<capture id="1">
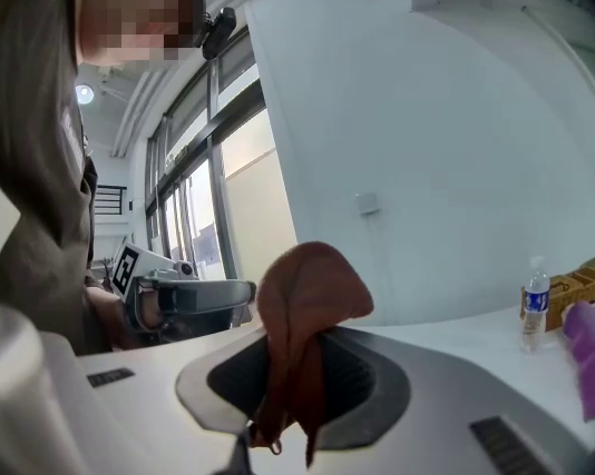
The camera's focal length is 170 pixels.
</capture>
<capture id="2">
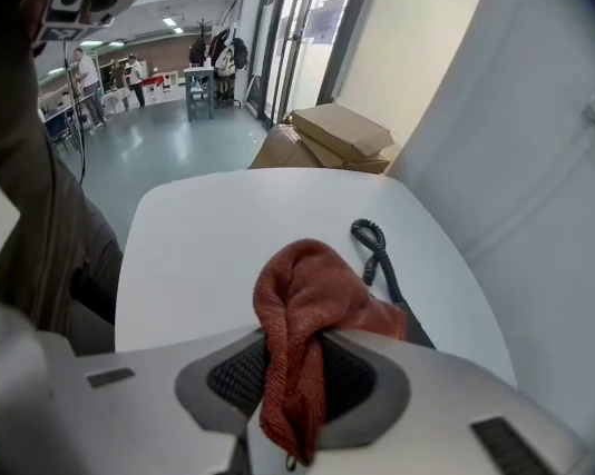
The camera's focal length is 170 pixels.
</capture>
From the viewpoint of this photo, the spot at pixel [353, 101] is 0.90 meters away.
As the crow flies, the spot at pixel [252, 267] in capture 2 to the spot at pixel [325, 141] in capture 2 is 0.42 meters.
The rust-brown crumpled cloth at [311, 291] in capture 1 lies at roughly 0.09 meters from the camera.
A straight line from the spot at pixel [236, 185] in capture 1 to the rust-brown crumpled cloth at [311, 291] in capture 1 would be 1.58 meters long.
